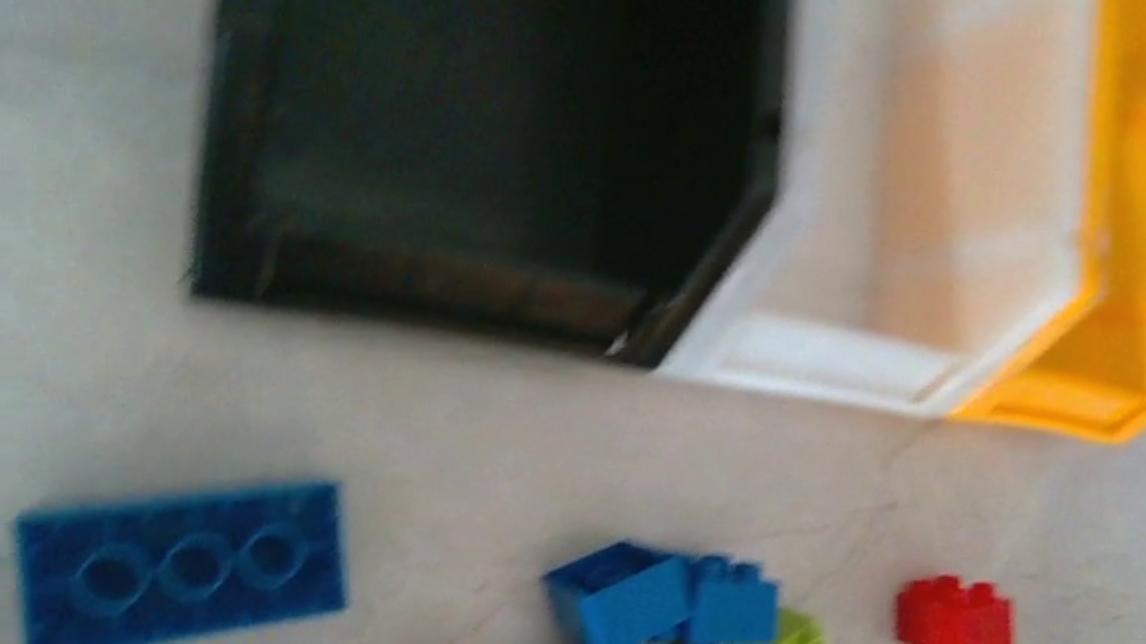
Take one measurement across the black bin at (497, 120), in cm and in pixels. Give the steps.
Actual size ≈ 12.0 cm
Edges: (210, 105), (778, 148)
Apparent size = √((778 − 210)² + (148 − 105)²) = 570 px
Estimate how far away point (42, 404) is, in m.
0.18
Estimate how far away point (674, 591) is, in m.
0.23
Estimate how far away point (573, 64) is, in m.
0.24
